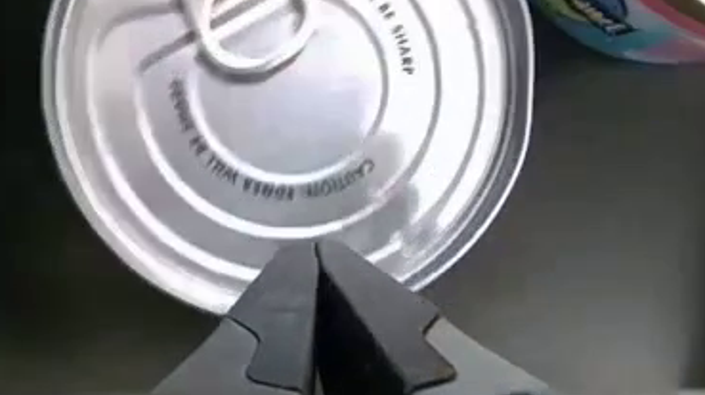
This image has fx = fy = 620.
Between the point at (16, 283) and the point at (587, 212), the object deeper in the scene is the point at (587, 212).
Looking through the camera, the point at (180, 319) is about 5.6 inches away.
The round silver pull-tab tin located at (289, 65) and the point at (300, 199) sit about 1.1 inches from each other.
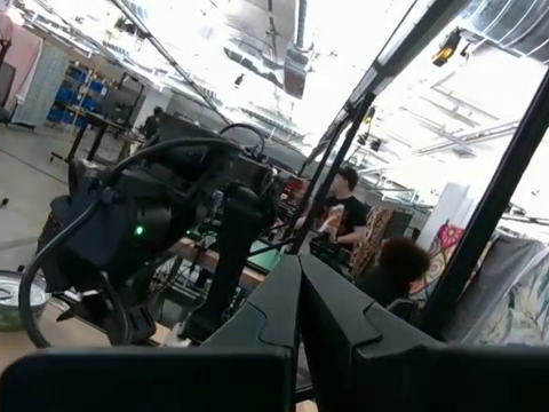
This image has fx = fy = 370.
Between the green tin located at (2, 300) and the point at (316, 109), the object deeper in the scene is the point at (316, 109).
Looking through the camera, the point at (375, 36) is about 142.3 inches away.
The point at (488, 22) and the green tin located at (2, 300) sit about 108.2 inches from each other.
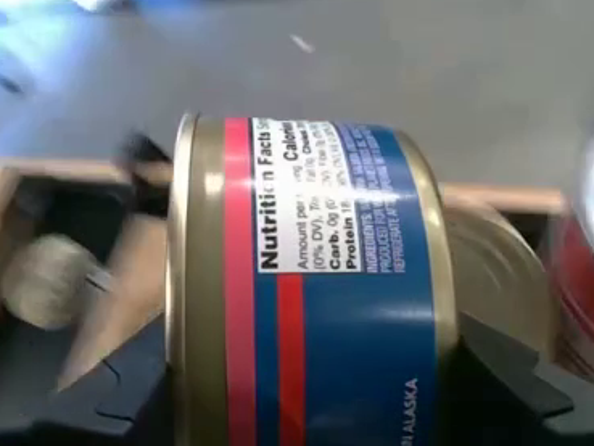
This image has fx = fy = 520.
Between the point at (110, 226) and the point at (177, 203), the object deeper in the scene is the point at (110, 226).
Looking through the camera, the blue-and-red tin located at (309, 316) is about 3.0 inches away.
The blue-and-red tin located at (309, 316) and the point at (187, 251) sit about 0.8 inches from each other.
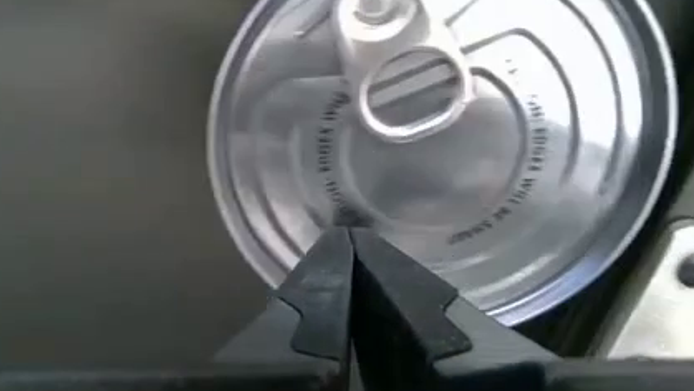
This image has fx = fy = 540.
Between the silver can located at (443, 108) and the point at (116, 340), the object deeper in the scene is the point at (116, 340).
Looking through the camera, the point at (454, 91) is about 4.5 inches away.
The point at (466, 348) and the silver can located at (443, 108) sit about 2.5 inches from each other.
